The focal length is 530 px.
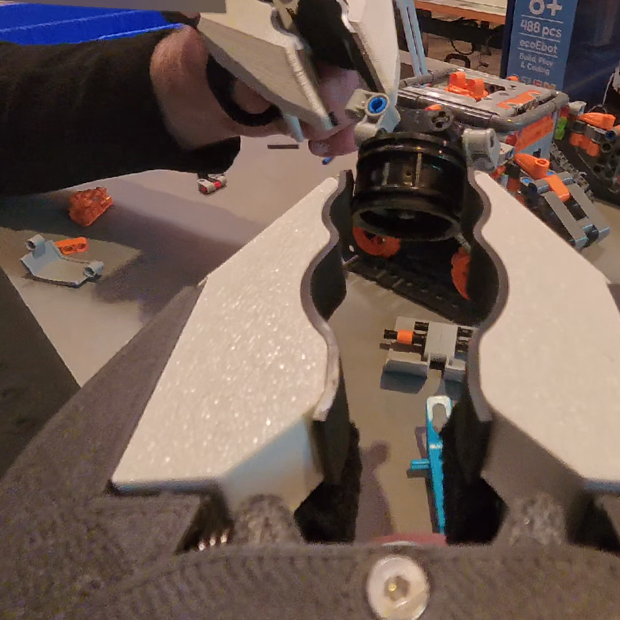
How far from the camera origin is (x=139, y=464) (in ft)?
0.237

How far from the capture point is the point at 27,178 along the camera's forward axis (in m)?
0.371

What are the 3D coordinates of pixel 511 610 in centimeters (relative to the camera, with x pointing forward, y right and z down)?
(5.1, 1.9, 2.7)

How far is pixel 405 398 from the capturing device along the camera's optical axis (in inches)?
10.64

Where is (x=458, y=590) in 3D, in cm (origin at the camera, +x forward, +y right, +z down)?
(5.3, 1.4, 2.6)

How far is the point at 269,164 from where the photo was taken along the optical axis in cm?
49.3

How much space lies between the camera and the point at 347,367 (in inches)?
11.42

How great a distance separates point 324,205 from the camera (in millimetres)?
113

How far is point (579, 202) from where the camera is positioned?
234 mm

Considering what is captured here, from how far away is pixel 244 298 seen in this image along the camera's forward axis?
9.4 centimetres

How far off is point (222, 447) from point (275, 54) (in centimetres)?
12.1

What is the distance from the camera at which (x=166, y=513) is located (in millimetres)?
68

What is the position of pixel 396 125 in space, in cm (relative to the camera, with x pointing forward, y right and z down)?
(13.9, 2.4, -5.2)
